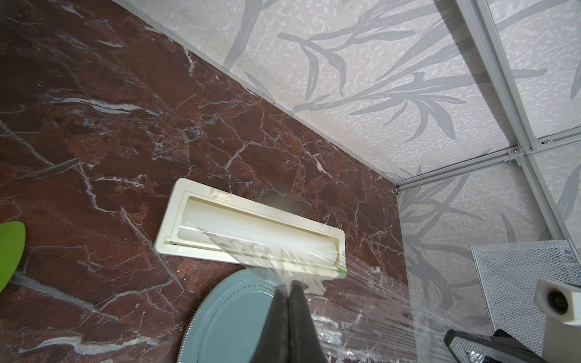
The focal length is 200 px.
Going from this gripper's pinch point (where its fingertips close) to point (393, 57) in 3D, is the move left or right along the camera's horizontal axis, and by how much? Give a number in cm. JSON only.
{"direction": "right", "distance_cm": 22.7}

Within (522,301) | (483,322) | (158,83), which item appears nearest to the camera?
(158,83)

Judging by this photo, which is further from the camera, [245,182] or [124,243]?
[245,182]

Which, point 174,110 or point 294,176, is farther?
point 294,176

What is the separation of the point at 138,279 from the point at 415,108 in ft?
2.278

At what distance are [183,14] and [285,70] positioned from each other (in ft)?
0.744

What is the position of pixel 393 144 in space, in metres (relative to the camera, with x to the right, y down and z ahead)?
(0.356, -0.116, 0.693)

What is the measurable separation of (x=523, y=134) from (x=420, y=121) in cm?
26.1

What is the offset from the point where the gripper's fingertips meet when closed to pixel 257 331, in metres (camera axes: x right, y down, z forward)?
(-0.054, 0.191, 0.251)

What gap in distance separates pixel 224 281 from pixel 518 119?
76.2 cm

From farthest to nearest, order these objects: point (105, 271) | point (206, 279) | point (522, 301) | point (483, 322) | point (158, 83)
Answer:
point (483, 322), point (522, 301), point (158, 83), point (206, 279), point (105, 271)

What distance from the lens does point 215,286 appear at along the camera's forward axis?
33.6 centimetres

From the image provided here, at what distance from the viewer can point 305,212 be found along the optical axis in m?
0.500

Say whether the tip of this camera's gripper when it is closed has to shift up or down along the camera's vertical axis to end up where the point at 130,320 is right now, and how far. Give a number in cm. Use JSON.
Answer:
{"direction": "down", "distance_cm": 12.0}

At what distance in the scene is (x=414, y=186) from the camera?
0.867m

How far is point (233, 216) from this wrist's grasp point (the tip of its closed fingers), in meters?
0.239

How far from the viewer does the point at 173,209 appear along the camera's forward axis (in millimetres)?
260

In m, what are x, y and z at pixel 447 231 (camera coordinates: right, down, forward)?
(0.572, 0.174, 0.736)

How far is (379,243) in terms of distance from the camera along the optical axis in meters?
0.663

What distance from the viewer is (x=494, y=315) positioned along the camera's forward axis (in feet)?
1.675

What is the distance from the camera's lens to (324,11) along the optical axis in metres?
0.381

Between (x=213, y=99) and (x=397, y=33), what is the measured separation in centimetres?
39.2

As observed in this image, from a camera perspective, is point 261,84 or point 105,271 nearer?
point 105,271

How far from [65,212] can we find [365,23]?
1.807ft

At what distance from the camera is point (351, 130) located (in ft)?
2.142

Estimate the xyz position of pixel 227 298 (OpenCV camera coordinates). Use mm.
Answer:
(-100, 178, 329)

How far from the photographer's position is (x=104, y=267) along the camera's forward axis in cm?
26.2
